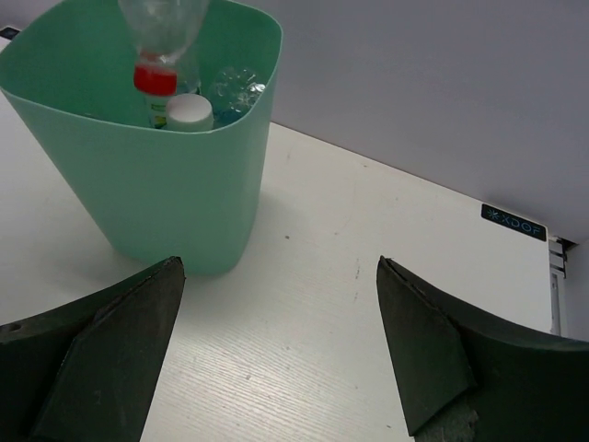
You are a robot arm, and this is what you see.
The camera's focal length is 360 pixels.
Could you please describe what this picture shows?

The picture shows a green bin holding plastic bottles on a white tabletop, with two dark gripper fingers in the foreground.

From the bin at (x=139, y=176), how far is the white-capped bottle at (x=190, y=110)? Use inches.

Approximately 2.8 inches.

Which is farther from the spot the photo was taken from, the point at (x=513, y=224) or the bin at (x=139, y=176)?

The farther one is the point at (x=513, y=224).

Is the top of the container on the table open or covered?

The top of the container is open.

Report the depth value at the white-capped bottle at (x=190, y=110). Use inches.

It's about 12.1 inches away.

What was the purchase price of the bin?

The photo cannot show that.

Where along the depth axis is point (x=96, y=391), counting from the camera? Use inches.

Estimated at 3.3 inches.

